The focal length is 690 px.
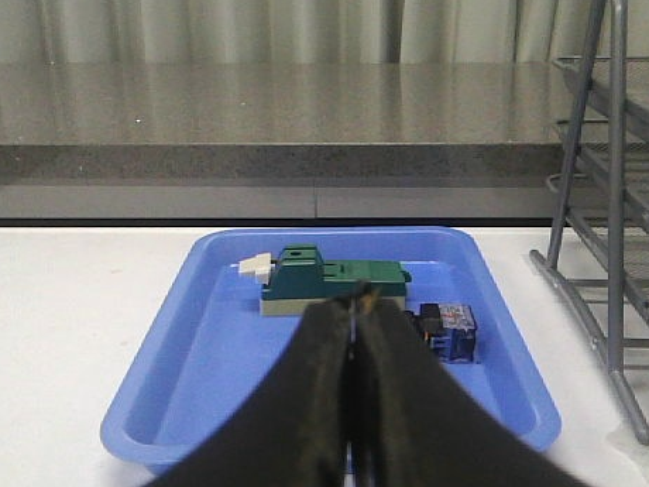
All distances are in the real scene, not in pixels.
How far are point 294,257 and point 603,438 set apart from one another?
262 millimetres

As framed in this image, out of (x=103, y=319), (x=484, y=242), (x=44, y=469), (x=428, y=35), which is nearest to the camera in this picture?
(x=44, y=469)

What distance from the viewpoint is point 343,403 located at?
96 millimetres

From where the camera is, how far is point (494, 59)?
4.073 feet

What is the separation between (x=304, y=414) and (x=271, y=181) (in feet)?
2.221

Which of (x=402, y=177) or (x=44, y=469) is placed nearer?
(x=44, y=469)

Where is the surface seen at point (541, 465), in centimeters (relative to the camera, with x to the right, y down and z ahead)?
(2.1, 2.1, 6.8)

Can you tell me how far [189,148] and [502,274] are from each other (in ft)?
1.141

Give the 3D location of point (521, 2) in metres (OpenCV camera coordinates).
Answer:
(0.356, -0.436, 1.214)

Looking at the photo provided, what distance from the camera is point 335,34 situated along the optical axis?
1283 mm

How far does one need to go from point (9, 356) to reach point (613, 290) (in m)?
0.434

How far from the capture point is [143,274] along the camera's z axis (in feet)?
2.161

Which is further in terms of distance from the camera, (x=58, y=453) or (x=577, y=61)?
(x=577, y=61)

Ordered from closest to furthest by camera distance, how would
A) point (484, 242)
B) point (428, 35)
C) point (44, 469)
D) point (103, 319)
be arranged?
point (44, 469), point (103, 319), point (484, 242), point (428, 35)

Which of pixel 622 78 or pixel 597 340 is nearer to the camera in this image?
pixel 622 78

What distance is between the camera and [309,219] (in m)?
0.769

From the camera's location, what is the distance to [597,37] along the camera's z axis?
1.595ft

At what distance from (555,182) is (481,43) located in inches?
23.56

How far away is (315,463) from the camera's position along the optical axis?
0.071 m

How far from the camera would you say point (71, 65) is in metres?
1.274

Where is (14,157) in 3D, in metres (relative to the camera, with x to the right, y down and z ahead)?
(-0.329, -0.093, 0.749)

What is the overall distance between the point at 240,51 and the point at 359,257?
28.99 inches

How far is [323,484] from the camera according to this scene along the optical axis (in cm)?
7.0
